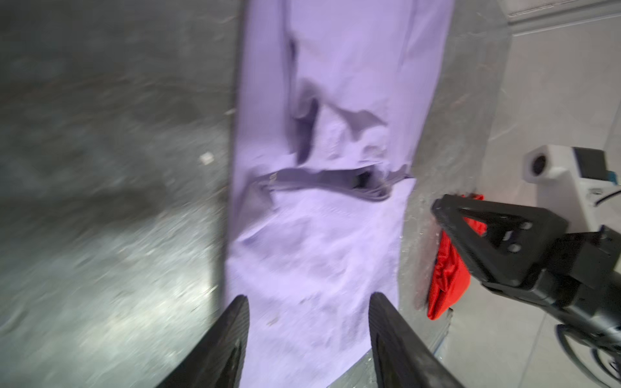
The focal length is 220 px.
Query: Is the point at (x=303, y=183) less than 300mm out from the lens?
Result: yes
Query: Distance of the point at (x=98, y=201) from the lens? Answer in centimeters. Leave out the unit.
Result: 9.0
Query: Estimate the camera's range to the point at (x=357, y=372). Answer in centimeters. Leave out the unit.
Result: 30.0
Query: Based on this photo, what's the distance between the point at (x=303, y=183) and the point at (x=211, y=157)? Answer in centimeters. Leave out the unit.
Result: 5.5
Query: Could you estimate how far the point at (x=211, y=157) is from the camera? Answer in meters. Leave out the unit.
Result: 0.115
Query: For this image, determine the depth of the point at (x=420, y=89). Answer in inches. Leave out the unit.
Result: 9.2
